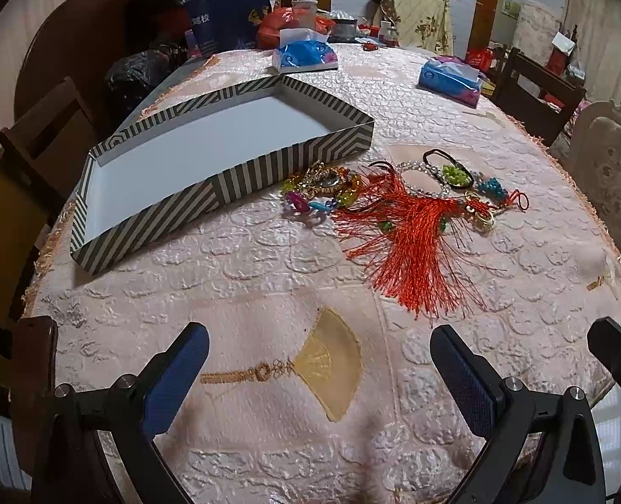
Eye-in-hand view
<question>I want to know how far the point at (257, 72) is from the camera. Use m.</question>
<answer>The depth is 0.477 m.</answer>
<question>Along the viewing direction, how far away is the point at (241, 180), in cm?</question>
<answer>Around 21.5 cm.</answer>
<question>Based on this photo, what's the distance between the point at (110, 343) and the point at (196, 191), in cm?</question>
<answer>About 13.8 cm.</answer>
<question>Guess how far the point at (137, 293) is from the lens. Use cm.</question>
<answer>Estimated at 17.5 cm.</answer>
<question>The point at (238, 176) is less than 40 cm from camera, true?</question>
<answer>yes</answer>
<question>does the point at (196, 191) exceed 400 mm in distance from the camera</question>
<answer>no</answer>
